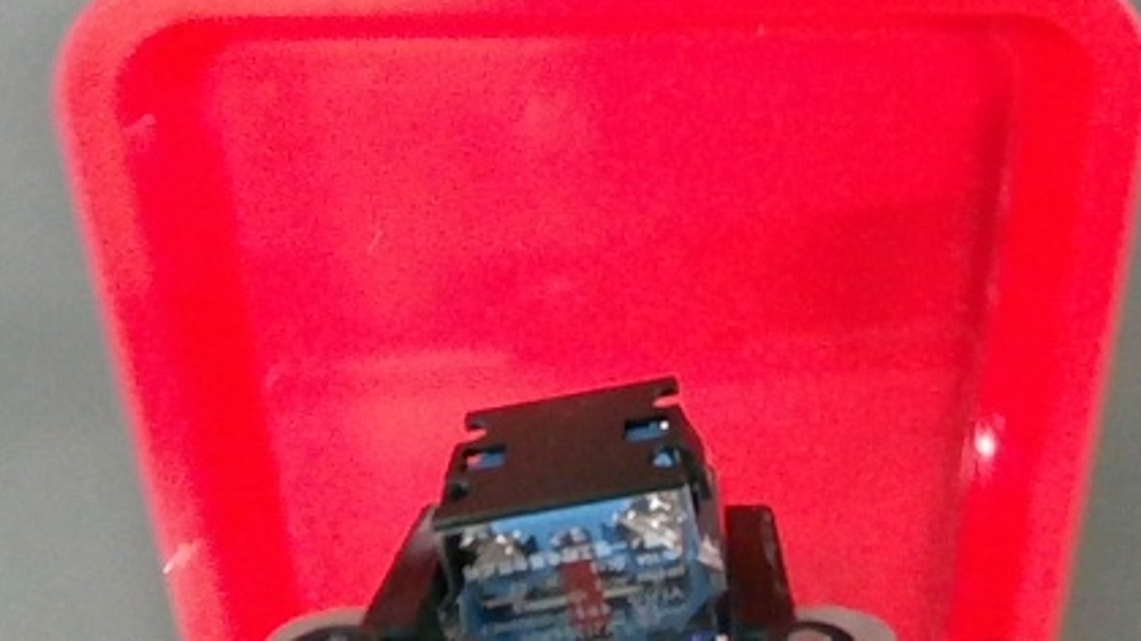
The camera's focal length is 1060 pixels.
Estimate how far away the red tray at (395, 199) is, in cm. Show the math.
Physical span ~ 26.3 cm
Edge pixels: (110, 326), (1114, 299)
Span in pixels = sqrt((1114 - 110)**2 + (326 - 299)**2) = 1004 px
Depth = focal length * physical span / span in pixels = 1060 * 26.3 / 1004 = 27.8 cm
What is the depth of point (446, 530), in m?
0.131
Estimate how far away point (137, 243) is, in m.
0.261
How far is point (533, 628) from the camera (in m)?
0.133
